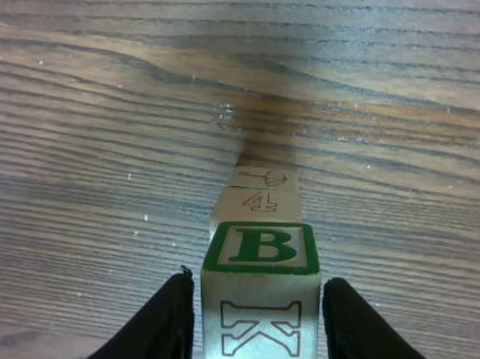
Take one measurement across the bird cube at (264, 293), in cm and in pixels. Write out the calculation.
True size ~ 2.9 cm
Edges: (202, 293), (319, 293)
Size in pixels = 319 - 202 = 117 px
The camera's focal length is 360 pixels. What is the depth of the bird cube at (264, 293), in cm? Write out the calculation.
Depth = focal length * true size / size in pixels = 360 * 2.9 / 117 = 8.9 cm
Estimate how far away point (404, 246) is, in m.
0.182
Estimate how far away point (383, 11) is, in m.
0.154
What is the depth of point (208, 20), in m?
0.157
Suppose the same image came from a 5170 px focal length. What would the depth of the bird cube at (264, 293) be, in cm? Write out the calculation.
Depth = focal length * true size / size in pixels = 5170 * 2.9 / 117 = 128.1 cm
